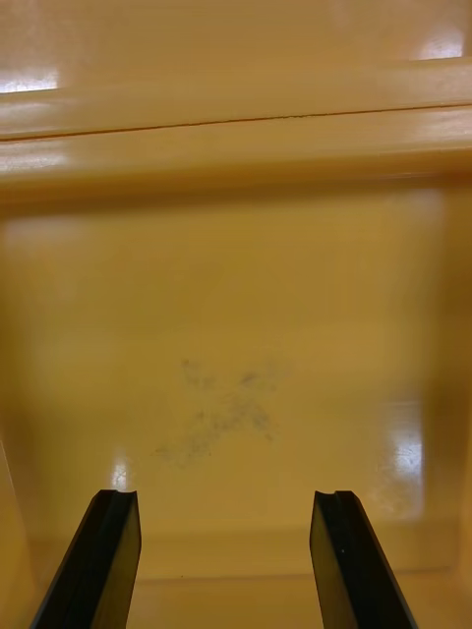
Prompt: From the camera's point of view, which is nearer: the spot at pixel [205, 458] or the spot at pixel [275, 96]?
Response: The spot at pixel [275, 96] is in front.

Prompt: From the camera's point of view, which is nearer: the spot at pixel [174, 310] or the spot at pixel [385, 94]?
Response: The spot at pixel [385, 94] is in front.

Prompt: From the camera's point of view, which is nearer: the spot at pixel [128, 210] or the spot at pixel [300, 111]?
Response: The spot at pixel [300, 111] is in front.

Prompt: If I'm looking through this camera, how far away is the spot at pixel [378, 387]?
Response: That's 9.3 in.

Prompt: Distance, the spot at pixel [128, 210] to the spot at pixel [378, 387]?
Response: approx 7.1 in

